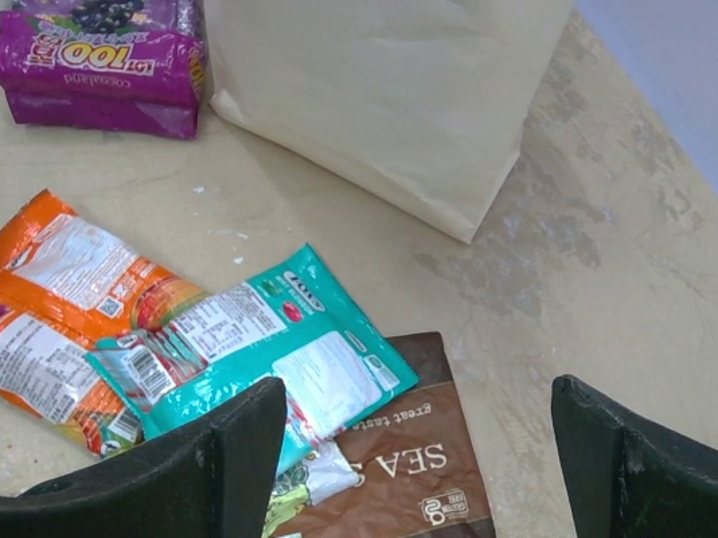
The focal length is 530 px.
> Given the gripper's current pointing direction, how far ahead of the fingertips is the purple packet at column 92, row 63? Roughly is fine. Reply in plain English.
307 mm.
> Before grasping the purple packet at column 92, row 63, should you move the gripper right? Yes or no?
No
> How far forward, along the gripper's axis, is the teal pouch at column 288, row 323 from the tips of the jaws? Roughly is fine. Reply in plain English.
Still 152 mm.
> Should the jaws be shifted right to match up with the teal pouch at column 288, row 323? Yes or no?
No
